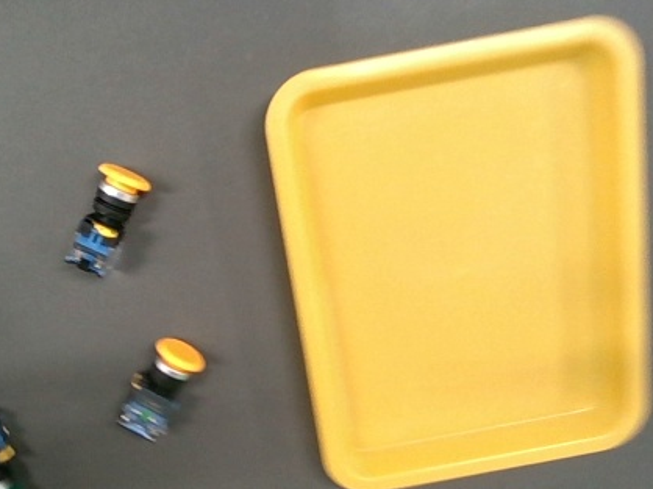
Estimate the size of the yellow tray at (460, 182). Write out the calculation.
Actual span: about 33.1 cm
Opposite edges: (445, 46), (517, 464)
Span in pixels = sqrt((517 - 445)^2 + (464 - 46)^2) = 424 px
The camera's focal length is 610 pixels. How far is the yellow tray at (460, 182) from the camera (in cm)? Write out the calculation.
Depth = focal length * actual span / span in pixels = 610 * 33.1 / 424 = 47.6 cm
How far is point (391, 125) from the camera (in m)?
0.449
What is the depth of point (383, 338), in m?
0.494
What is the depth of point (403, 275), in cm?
48.0
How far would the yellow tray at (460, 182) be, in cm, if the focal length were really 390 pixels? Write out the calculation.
Depth = focal length * actual span / span in pixels = 390 * 33.1 / 424 = 30.4 cm
